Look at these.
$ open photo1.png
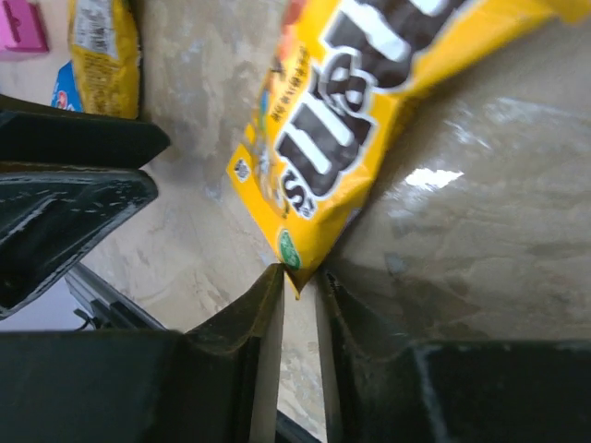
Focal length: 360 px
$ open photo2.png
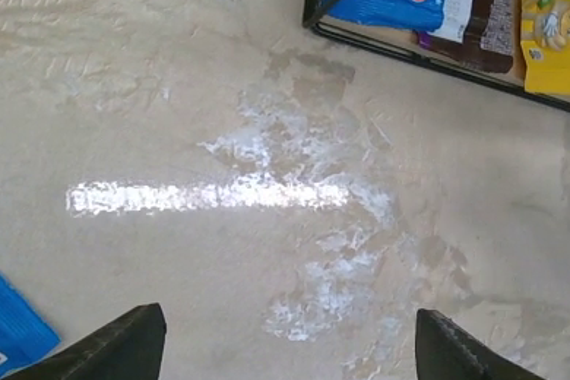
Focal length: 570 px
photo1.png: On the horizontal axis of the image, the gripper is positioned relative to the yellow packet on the right.
